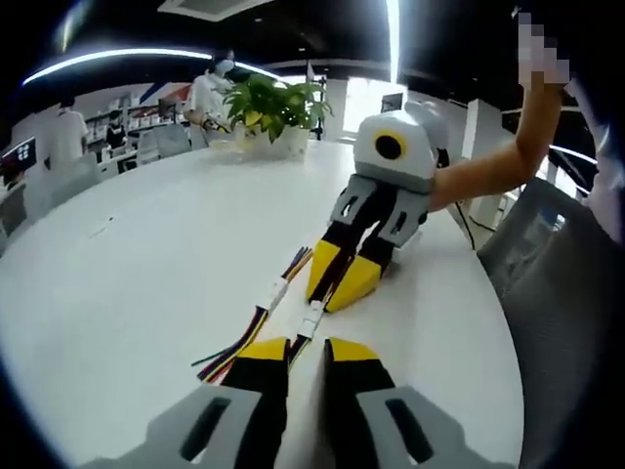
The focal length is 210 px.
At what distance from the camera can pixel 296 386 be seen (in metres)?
0.099

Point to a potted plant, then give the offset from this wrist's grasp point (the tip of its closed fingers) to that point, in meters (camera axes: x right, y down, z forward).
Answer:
(273, 103), offset (-0.116, -0.490, 0.409)

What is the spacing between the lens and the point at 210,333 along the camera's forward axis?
0.122m

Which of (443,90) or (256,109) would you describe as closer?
(256,109)

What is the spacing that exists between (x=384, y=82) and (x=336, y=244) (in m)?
5.718

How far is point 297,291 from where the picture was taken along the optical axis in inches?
6.64

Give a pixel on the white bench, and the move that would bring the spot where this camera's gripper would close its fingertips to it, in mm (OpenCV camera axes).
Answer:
[146, 244], offset (-202, -48, 72)

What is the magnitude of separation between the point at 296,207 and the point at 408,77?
18.040 feet

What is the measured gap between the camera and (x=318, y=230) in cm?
26.2

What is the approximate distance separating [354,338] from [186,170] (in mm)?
653

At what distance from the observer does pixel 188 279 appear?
16.2 cm

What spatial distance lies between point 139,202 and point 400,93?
10.091 ft

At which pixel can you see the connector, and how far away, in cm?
[311, 318], 14.5 cm

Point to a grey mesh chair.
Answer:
(557, 264)

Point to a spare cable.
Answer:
(276, 290)

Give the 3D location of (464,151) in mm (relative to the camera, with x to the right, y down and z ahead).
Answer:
(3649, -2167, 3555)

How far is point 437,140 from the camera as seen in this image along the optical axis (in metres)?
0.137

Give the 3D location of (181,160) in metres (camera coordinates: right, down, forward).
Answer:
(-0.557, -0.350, 0.701)

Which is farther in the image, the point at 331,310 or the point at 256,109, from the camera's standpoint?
the point at 256,109

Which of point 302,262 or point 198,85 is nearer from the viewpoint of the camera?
point 302,262

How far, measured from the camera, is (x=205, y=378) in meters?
0.093

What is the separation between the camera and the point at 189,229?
0.236 metres
